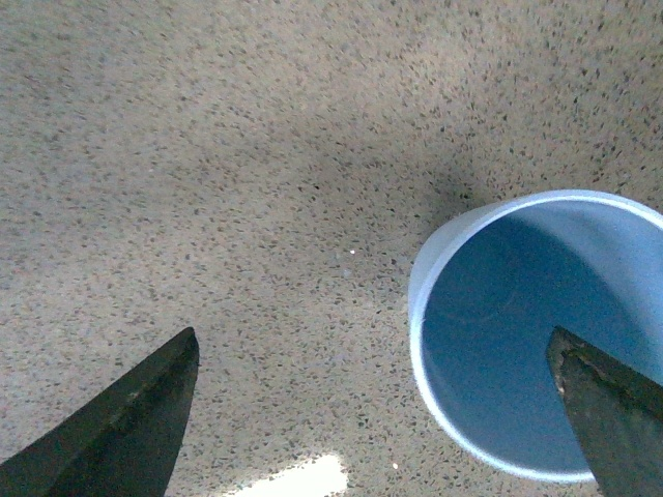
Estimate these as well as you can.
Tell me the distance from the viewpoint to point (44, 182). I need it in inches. approximately 8.9 inches
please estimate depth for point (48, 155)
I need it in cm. approximately 22.6 centimeters
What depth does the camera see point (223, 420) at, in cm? approximately 22.3 centimeters
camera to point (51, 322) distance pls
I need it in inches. approximately 9.1 inches
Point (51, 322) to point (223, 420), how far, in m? approximately 0.112 meters
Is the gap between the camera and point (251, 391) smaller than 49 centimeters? yes
